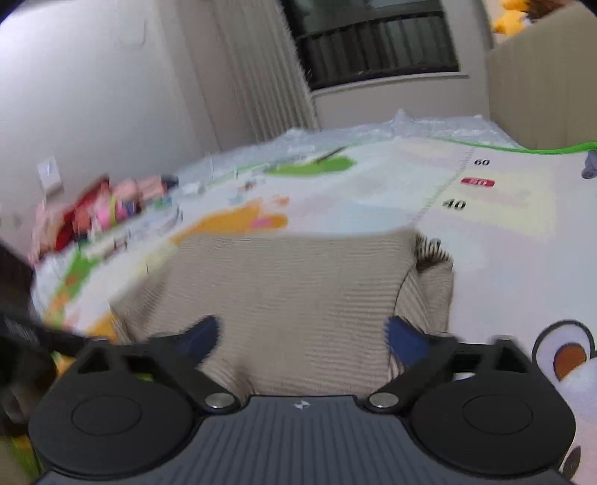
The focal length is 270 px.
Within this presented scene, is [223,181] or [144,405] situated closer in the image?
[144,405]

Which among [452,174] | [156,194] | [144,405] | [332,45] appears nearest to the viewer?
[144,405]

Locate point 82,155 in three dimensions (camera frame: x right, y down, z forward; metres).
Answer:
(-1.285, -0.572, 1.165)

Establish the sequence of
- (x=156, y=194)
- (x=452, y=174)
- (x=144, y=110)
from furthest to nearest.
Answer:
1. (x=144, y=110)
2. (x=156, y=194)
3. (x=452, y=174)

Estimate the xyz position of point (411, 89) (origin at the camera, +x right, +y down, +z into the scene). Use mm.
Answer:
(794, -1198, 1665)

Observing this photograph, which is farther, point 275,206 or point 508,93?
point 508,93

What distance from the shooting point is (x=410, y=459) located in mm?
35

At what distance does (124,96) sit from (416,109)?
2.046m

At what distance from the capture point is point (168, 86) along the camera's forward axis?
160.6cm

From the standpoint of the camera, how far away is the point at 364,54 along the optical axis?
1.738 m

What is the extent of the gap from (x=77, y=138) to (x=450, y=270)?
72.00 inches

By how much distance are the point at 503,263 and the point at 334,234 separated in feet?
0.641

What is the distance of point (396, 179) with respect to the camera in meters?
0.434

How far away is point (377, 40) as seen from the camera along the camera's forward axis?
1.632 m

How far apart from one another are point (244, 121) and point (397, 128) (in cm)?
179.0

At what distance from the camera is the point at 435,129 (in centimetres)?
79.9

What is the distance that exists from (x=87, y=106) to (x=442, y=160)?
6.029 ft

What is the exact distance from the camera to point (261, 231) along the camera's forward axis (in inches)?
15.10

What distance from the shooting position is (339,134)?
3.464ft

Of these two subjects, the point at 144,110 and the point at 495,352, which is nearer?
the point at 495,352

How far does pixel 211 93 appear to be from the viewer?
1.942m

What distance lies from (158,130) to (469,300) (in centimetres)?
203.0

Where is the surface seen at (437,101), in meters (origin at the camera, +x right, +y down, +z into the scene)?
(0.972, -1.099, 1.622)
